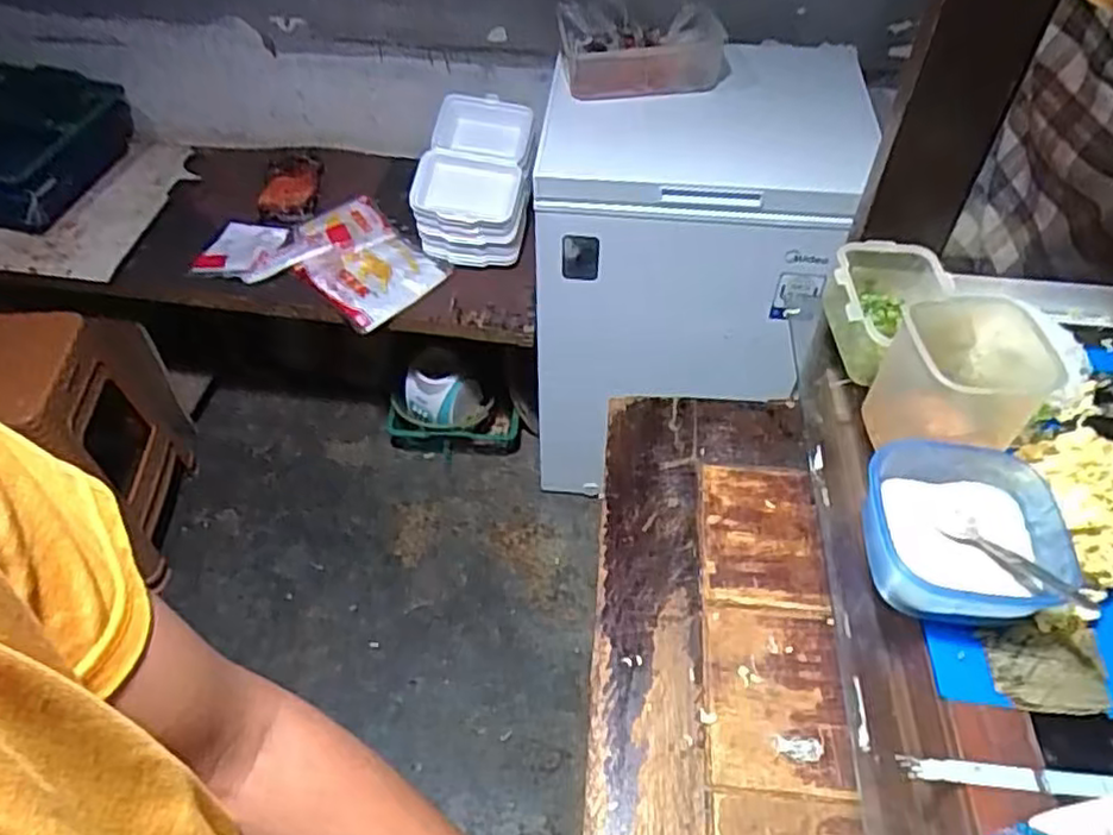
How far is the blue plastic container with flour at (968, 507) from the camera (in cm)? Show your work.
Edge pixels: (863, 533), (1070, 534)
Physical size ≈ 14.2 cm
Size in pixels = sqrt((1070 - 863)^2 + (534 - 533)^2) = 207 px
Focal length ≈ 780 px
Depth = focal length * physical size / size in pixels = 780 * 14.2 / 207 = 53.5 cm
